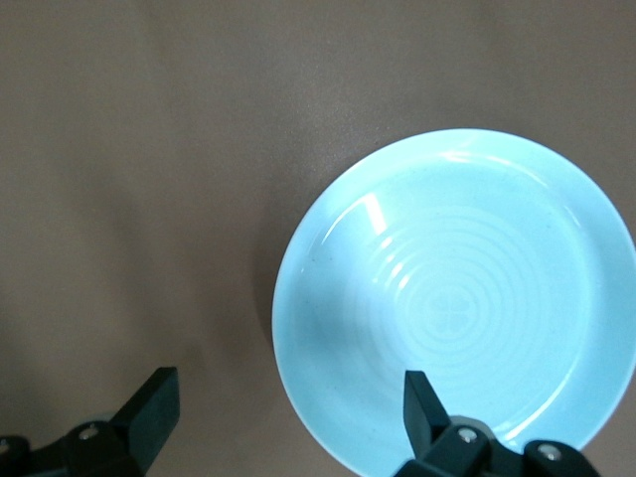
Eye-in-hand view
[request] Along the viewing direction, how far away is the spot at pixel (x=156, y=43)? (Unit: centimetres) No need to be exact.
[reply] About 19 cm from the camera.
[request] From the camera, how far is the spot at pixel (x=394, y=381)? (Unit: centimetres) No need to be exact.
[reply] Approximately 20 cm.
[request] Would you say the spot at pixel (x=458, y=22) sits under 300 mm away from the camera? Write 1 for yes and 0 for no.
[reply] 1
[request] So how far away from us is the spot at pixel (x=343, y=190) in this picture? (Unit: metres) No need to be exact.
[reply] I'd estimate 0.19 m.
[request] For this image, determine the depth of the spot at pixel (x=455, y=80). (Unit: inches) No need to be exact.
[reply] 8 in or so.
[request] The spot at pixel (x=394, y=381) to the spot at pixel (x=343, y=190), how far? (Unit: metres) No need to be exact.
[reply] 0.10 m or so.
